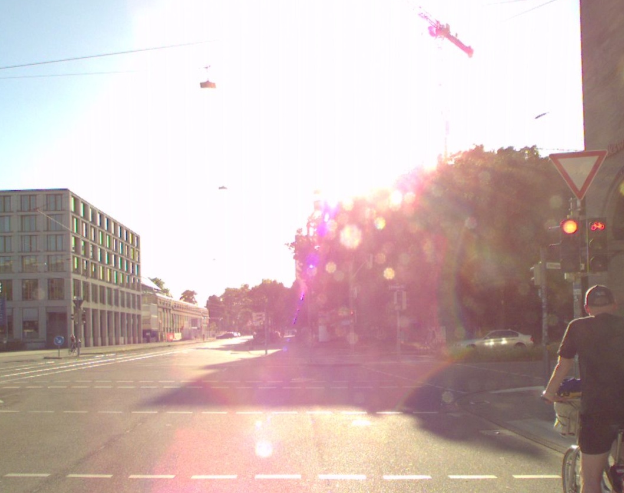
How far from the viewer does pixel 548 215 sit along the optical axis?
2000 inches

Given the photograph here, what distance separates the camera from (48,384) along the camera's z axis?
17141 mm

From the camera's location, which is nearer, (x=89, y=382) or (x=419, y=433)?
(x=419, y=433)

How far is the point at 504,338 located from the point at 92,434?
28.1m

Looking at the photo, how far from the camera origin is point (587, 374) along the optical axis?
12.1 ft

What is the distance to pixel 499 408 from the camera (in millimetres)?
11084

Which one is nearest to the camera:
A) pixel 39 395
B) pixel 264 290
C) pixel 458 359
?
pixel 39 395

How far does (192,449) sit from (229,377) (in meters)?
12.1

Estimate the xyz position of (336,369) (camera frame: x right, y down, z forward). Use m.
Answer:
(0.87, 4.79, 21.94)

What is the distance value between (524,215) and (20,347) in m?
62.6

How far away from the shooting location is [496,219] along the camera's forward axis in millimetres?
43515

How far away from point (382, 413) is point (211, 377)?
9.38 m

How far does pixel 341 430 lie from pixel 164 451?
299 centimetres

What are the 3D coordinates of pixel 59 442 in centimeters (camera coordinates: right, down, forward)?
(-364, 276, 771)

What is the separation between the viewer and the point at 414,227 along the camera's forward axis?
43887mm

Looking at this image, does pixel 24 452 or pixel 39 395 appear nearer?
pixel 24 452

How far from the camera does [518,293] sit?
4287 cm

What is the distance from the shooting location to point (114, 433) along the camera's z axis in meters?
8.53

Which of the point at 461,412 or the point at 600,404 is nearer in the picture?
the point at 600,404

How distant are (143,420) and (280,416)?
2485 millimetres

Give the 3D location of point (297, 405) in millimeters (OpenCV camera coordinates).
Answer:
(-357, 3387, 11929)

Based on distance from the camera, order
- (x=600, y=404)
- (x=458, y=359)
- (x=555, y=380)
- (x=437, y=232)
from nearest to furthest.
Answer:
(x=600, y=404) < (x=555, y=380) < (x=458, y=359) < (x=437, y=232)

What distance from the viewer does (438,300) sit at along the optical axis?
48.6 metres
